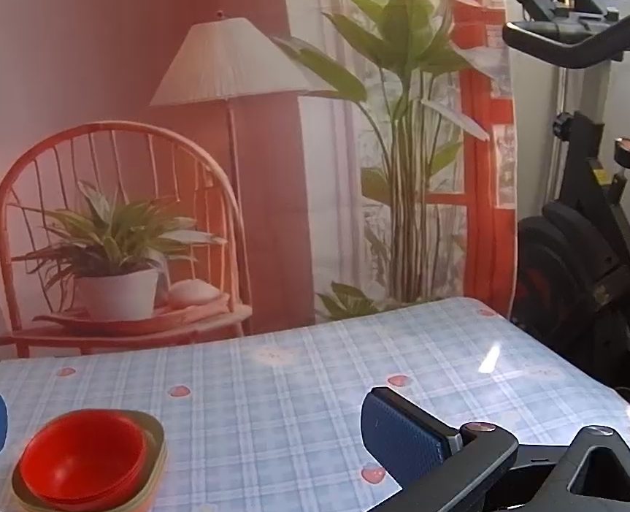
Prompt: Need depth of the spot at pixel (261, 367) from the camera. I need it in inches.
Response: 27.3 inches

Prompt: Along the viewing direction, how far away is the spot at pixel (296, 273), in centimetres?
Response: 93.3 centimetres

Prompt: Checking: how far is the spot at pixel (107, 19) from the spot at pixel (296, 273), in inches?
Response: 20.2 inches

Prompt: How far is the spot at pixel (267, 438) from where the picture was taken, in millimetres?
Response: 561 millimetres

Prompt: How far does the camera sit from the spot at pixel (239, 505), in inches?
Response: 18.5 inches

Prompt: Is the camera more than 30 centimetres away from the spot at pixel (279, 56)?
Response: yes

